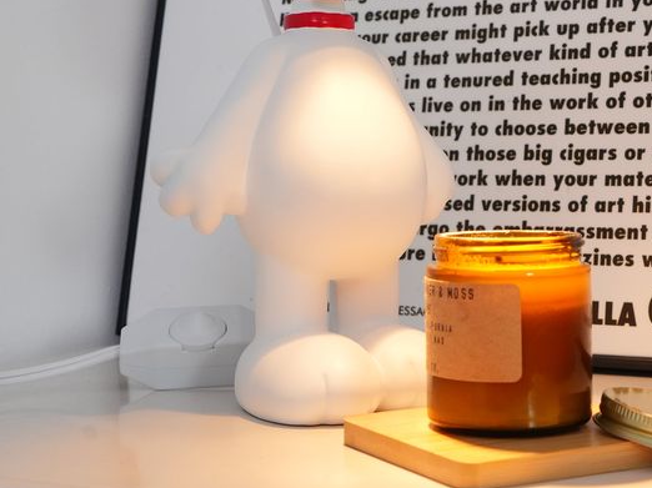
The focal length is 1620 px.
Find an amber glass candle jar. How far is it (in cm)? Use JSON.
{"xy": [507, 331], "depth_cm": 69.0}
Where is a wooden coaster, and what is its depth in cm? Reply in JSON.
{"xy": [492, 452], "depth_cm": 66.8}
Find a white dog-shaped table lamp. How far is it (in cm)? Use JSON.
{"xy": [322, 86], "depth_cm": 79.6}
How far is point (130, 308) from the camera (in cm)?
102.9
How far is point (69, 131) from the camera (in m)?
0.99
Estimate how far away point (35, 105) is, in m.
0.96
